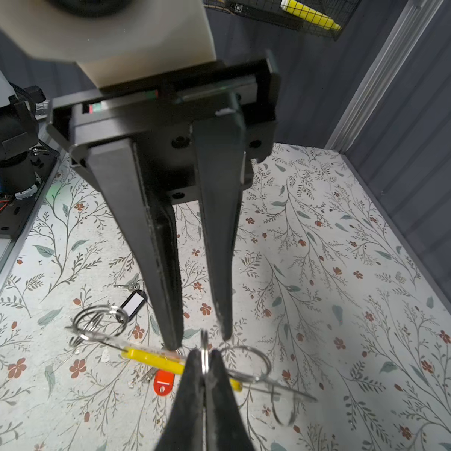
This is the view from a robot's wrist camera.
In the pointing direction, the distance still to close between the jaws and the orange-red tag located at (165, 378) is 13 centimeters.
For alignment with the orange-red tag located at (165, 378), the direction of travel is left.
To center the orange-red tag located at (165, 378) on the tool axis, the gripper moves 5 centimeters left and 21 centimeters down.
